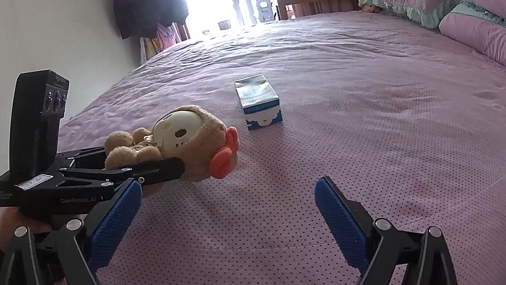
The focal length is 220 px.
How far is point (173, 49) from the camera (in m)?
1.30
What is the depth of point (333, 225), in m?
0.09
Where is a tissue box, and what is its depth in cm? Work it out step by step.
Pixel: (258, 97)
Opposite edges: (242, 106), (276, 95)
Span in pixels = √((276 − 242)² + (106 − 95)²) = 36 px
True span ≈ 5.0 cm
Distance from the camera = focal length × true span / span in pixels = 220 × 5.0 / 36 = 30.6 cm
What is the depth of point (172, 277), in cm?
14.1
